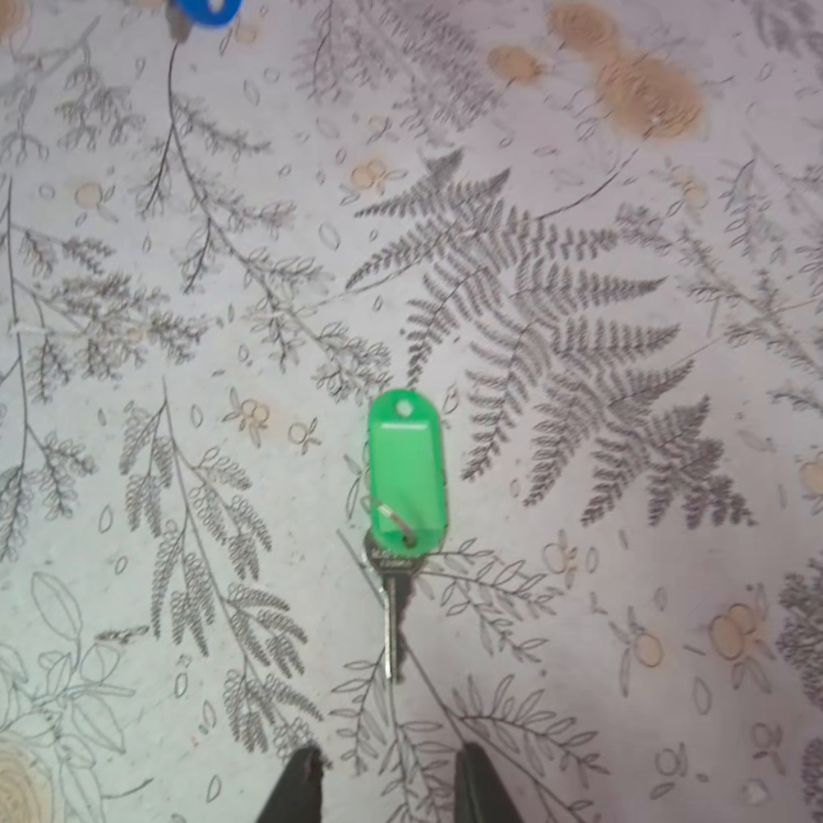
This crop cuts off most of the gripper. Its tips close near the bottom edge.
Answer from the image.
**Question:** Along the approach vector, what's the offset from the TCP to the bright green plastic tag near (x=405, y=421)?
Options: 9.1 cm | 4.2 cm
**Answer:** 9.1 cm

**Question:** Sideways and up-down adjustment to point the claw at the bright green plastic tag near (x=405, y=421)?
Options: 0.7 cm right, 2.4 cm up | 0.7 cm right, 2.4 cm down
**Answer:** 0.7 cm right, 2.4 cm up

